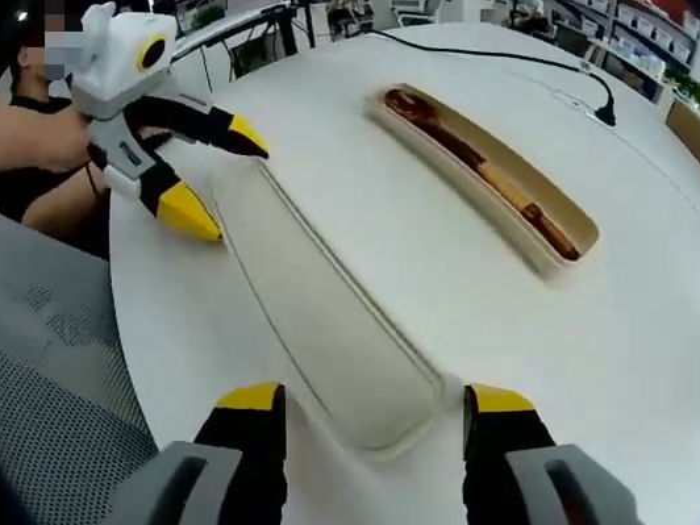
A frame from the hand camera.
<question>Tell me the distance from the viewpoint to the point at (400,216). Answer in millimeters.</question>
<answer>178 millimeters or so.</answer>
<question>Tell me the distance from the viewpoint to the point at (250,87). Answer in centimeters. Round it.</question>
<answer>The depth is 36 centimeters.</answer>
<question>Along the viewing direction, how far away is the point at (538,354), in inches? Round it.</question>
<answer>The depth is 5 inches.</answer>
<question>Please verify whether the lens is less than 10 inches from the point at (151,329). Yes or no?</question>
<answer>yes</answer>
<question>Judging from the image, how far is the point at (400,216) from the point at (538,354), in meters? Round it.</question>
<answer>They're about 0.12 meters apart.</answer>
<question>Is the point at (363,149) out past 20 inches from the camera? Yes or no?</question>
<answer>no</answer>
